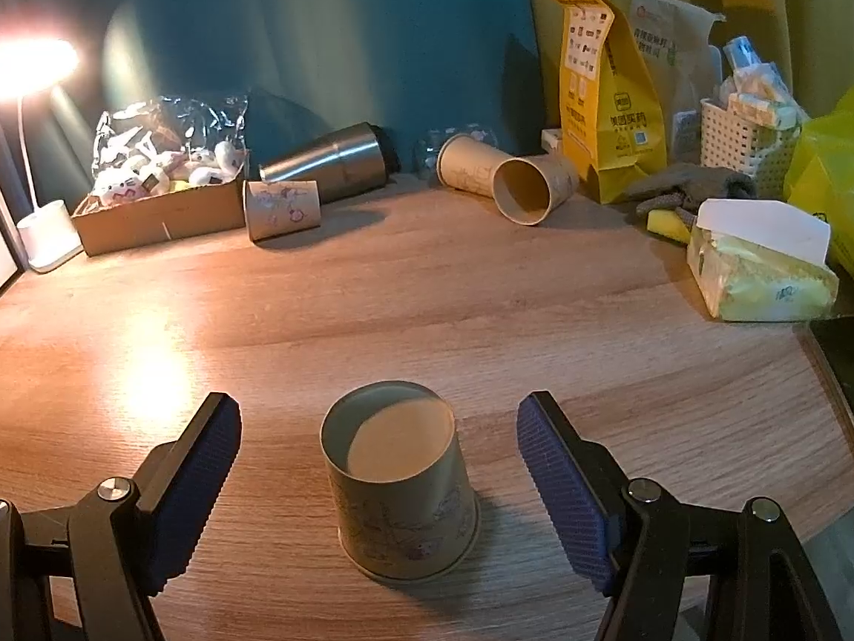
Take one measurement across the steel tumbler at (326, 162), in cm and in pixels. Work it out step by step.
True size ~ 8.4 cm
Opposite edges: (319, 138), (338, 200)
Size in pixels = sqrt((338 - 319)**2 + (200 - 138)**2) = 65 px
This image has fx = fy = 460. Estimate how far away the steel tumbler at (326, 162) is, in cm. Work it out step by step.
Distance = focal length * true size / size in pixels = 460 * 8.4 / 65 = 59.4 cm
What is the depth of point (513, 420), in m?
0.26
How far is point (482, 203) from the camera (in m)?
0.52
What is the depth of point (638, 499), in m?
0.07
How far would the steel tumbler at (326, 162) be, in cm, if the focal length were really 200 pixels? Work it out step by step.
Distance = focal length * true size / size in pixels = 200 * 8.4 / 65 = 25.8 cm
